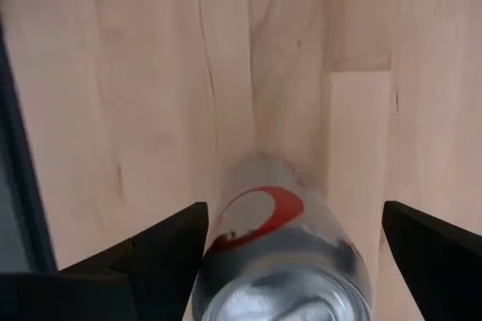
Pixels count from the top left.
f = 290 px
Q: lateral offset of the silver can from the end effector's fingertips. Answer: Left 0.3 inches.
